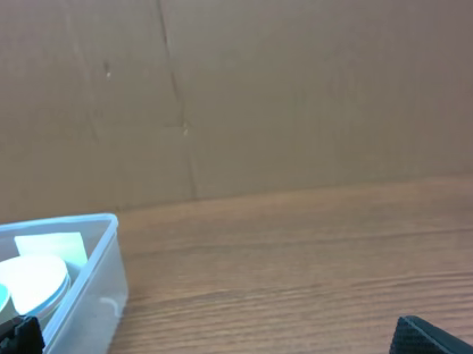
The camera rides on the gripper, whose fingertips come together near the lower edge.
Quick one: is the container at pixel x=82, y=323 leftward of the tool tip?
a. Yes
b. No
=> a
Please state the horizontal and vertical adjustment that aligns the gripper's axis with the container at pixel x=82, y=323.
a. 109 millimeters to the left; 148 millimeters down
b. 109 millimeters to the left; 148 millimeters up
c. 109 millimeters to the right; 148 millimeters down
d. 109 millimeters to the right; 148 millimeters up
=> a
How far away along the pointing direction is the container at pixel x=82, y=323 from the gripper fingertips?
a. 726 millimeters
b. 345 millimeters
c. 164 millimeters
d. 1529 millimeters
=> c
